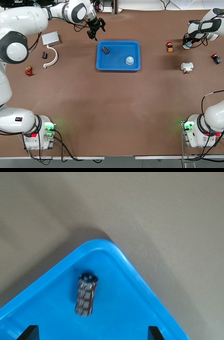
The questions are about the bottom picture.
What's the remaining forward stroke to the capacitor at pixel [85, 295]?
10.6 centimetres

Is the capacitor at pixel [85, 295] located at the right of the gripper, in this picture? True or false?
false

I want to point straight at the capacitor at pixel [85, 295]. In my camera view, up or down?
up

